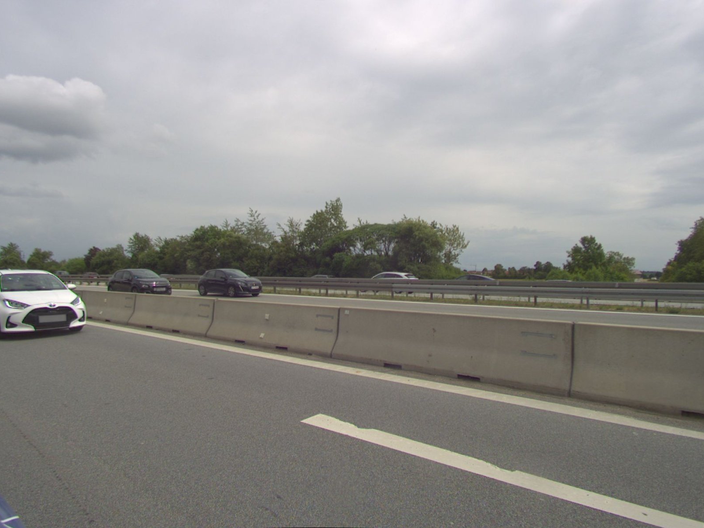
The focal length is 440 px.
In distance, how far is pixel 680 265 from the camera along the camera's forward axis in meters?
60.5

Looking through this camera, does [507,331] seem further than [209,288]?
No

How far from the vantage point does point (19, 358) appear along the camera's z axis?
6971 millimetres

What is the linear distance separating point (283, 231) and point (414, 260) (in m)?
30.2

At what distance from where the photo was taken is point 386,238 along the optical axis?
52.1 m

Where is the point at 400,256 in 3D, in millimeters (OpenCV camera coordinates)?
(5543, -876, 51438)

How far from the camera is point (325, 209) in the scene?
2508 inches

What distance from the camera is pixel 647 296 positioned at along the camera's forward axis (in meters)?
14.9

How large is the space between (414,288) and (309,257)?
48.3 meters

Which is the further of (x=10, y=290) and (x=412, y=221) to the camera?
(x=412, y=221)

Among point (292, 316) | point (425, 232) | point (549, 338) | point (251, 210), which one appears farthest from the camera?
point (251, 210)

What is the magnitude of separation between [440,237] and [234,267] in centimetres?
3454

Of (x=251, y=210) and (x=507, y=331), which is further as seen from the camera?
(x=251, y=210)

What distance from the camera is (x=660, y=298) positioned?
1474cm

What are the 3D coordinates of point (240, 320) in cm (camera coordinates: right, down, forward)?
(-229, 112, 885)

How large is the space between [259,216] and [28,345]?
224 ft

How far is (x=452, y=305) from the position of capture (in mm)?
17740

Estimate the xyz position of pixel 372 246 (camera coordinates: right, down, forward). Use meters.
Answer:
(2.43, -1.98, 51.93)

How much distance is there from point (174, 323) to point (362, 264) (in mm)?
42284

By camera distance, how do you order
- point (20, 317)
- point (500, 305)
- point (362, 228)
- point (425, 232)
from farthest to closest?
point (362, 228)
point (425, 232)
point (500, 305)
point (20, 317)

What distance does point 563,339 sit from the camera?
533 cm

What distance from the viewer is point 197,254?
7649cm

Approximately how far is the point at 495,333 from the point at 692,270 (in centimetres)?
5833
